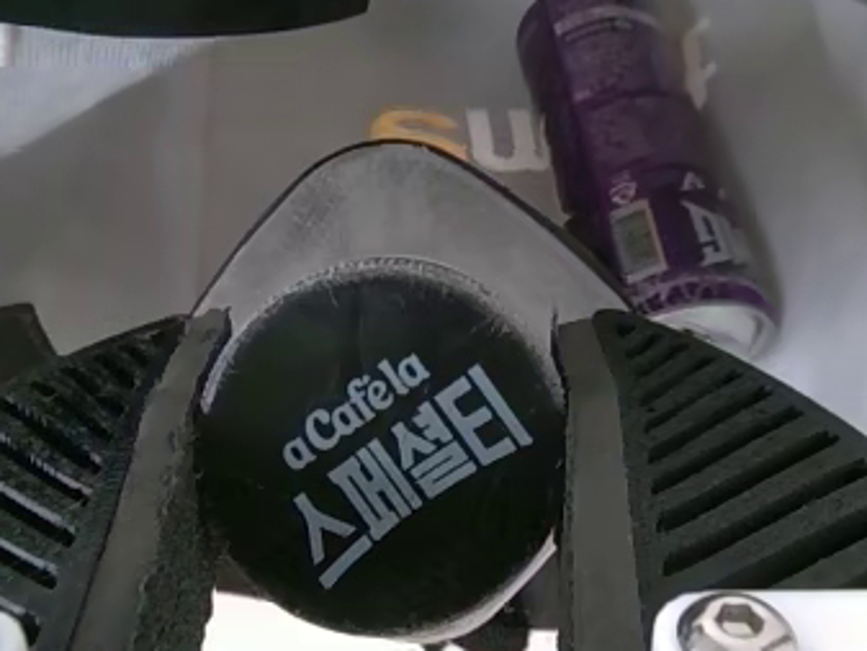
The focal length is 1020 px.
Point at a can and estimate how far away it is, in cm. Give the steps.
Pixel: (631, 145)
Endpoints: (558, 196), (708, 135)
Apparent size = √((708 − 558)² + (196 − 135)²) = 162 px
Actual size ≈ 5.4 cm
Depth = focal length × actual size ÷ apparent size = 1020 × 5.4 ÷ 162 = 34.0 cm
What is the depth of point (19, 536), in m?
0.08
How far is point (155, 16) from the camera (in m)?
0.15
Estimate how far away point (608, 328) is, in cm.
11.2
